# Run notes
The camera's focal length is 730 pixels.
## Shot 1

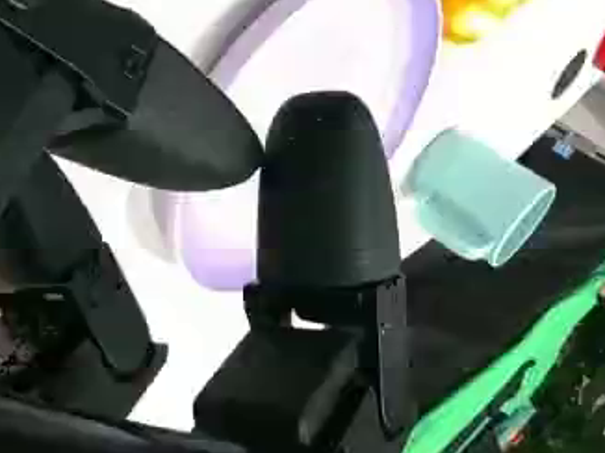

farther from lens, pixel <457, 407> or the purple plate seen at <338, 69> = Pixel <457, 407>
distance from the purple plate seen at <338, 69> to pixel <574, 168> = 78.6 cm
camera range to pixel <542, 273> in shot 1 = 96.2 cm
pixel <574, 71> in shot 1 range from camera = 73.5 cm
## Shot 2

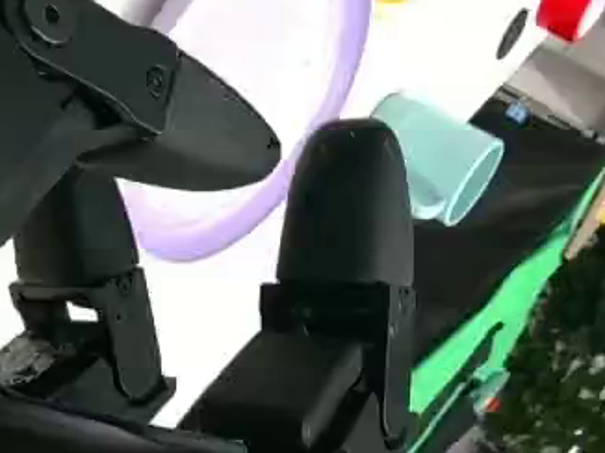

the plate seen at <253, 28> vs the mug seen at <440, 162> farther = The mug
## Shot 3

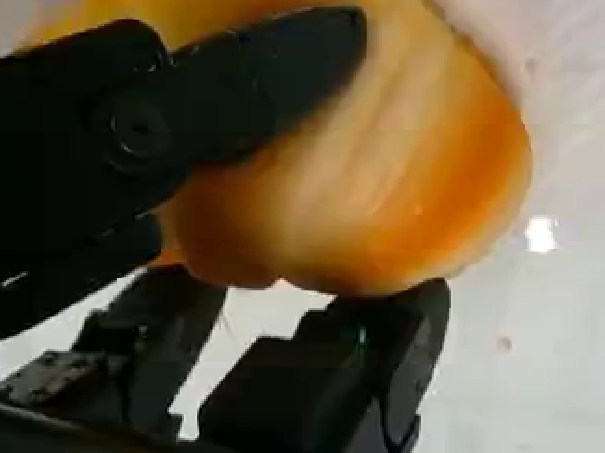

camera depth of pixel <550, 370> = 20.5 cm
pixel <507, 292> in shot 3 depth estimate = 18.2 cm
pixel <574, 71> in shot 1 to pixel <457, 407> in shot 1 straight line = 41.0 cm
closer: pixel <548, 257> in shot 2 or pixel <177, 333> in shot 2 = Pixel <177, 333> in shot 2
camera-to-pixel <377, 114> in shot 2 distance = 57.7 cm
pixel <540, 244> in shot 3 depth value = 16.5 cm
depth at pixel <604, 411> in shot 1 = 317.3 cm
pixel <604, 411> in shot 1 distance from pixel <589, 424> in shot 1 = 8.8 cm
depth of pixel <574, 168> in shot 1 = 108.7 cm
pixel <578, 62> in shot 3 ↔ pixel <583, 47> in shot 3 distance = 0.3 cm
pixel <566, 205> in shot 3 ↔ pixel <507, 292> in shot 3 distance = 3.5 cm
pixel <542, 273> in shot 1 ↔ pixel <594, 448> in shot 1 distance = 261.2 cm
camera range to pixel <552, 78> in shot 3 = 13.2 cm
